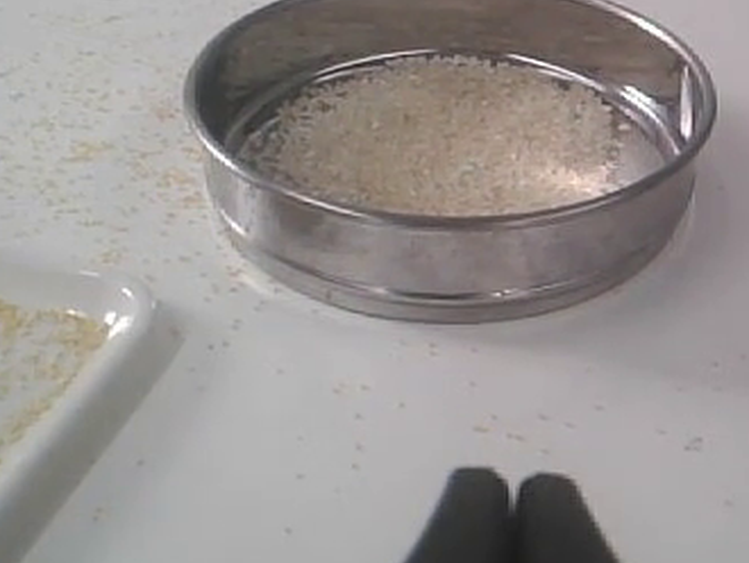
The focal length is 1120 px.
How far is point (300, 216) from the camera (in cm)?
38.0
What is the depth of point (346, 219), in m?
0.37
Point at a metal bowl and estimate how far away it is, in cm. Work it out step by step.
Pixel: (366, 259)
Endpoints: (205, 148), (700, 148)
Span in pixels = 700 − 205 = 495 px
True span ≈ 17.9 cm
Distance = focal length × true span / span in pixels = 1120 × 17.9 / 495 = 40.5 cm
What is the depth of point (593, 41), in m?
0.52
